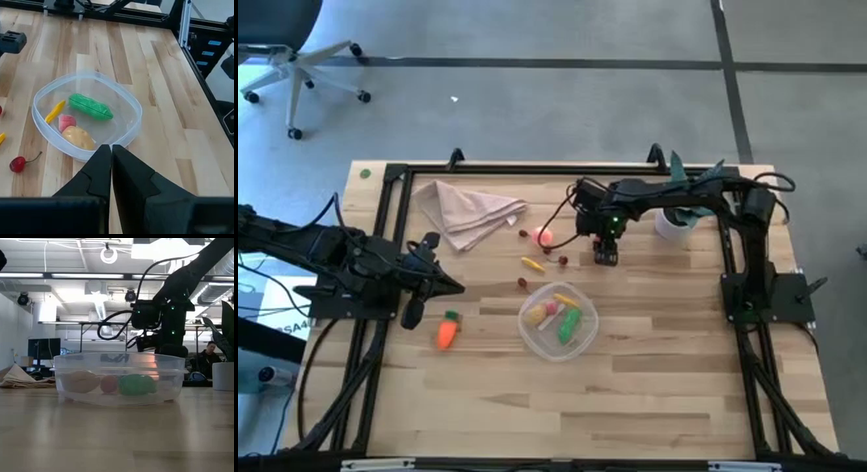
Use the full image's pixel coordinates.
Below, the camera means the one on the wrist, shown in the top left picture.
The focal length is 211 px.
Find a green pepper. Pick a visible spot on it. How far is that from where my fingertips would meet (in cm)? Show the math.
Where the fingertips would meet: pixel (114, 156), depth ≈ 11.0 cm
Green pepper: pixel (90, 107), depth ≈ 39.2 cm
Ahead = object depth - fingertip depth = 39.2 - 11.0 = 28.2 cm
Right of the fingertips ≈ -1.9 cm
Down from the fingertips ≈ -4.1 cm
Total distance = sqrt(ahead^2 + right^2 + down^2) = sqrt(28.2^2 + (-1.9)^2 + (-4.1)^2) = 28.6 cm
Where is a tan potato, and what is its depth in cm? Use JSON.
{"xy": [79, 137], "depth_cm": 34.9}
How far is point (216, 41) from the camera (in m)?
0.732
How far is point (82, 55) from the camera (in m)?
0.539
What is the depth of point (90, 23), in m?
0.653
